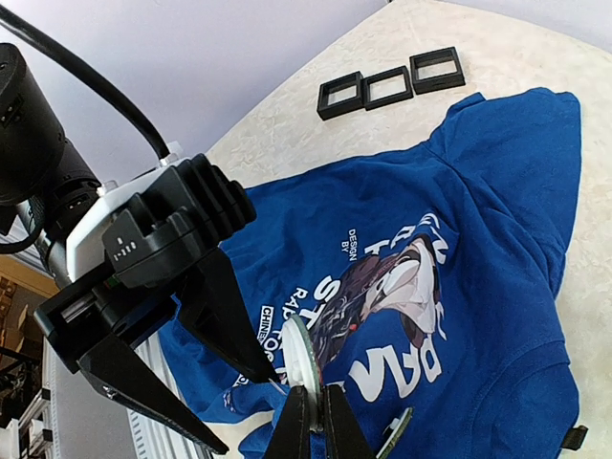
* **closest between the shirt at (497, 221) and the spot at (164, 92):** The shirt at (497, 221)
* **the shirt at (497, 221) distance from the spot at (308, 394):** 22 centimeters
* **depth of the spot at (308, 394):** 9 centimeters
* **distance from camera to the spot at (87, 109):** 48 centimeters
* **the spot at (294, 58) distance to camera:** 61 centimeters
